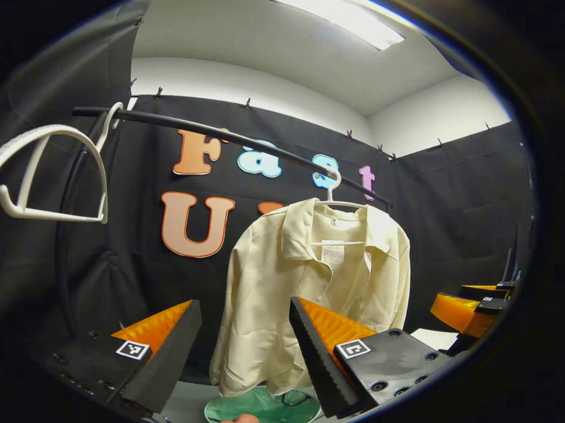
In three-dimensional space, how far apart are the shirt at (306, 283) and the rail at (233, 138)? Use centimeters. 32.6 centimetres
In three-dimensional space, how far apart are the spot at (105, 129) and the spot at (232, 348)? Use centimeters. 47.1 centimetres
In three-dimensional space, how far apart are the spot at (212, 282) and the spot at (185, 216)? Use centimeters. 34.9 centimetres
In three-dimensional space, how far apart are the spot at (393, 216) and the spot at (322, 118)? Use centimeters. 152.4 centimetres
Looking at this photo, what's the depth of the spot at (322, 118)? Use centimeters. 194.9 centimetres
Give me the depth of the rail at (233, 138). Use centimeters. 28.8 centimetres
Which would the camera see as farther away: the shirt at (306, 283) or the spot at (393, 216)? the spot at (393, 216)
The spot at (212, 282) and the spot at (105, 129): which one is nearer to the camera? the spot at (105, 129)
